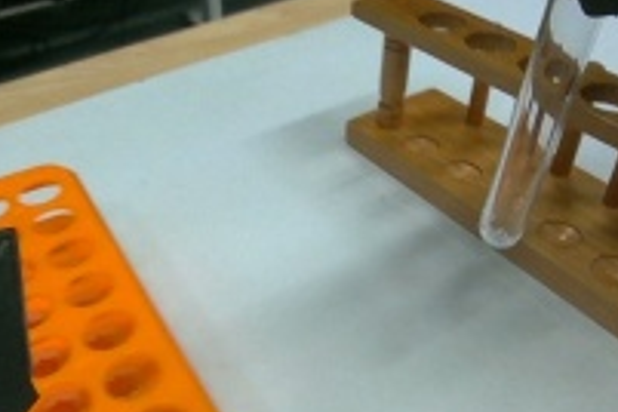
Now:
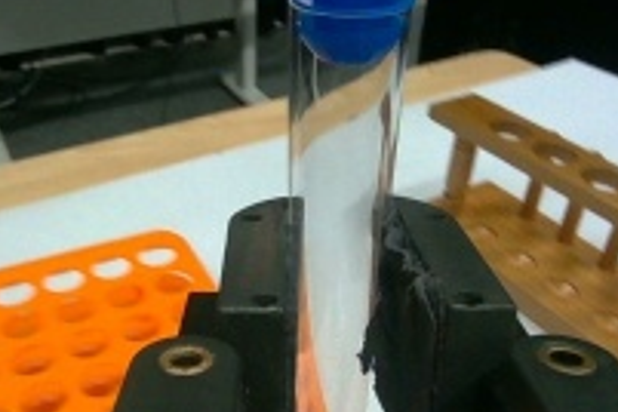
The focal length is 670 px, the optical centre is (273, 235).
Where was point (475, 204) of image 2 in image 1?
[416, 114]
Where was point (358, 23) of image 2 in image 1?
moved
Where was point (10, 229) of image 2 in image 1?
out of view
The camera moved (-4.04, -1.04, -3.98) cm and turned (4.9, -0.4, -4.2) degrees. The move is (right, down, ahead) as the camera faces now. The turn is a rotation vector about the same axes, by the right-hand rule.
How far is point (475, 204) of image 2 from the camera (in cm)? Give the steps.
Same point in image 1: (416, 114)
Lens distortion: small
Corrected for the turn = (416, 114) rotated by (-4.9, 0.4, 4.2) degrees = (426, 183)
Disparity in x = 426 − 475 = -49 px
Pixels from centre = 426 − 273 = 153 px
Depth = (focal length × move right − pixels from centre × move ahead) ÷ disparity = (670 × (-4.04) − 153 × (-3.98)) ÷ (-49) = (-2706.8 − (-608.94)) ÷ (-49) = -2097.86 ÷ (-49) = 42.8 cm
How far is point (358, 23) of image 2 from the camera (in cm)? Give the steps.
Same point in image 1: it moved, so can't triangulate
Depth by eye ≈ 6.3 cm
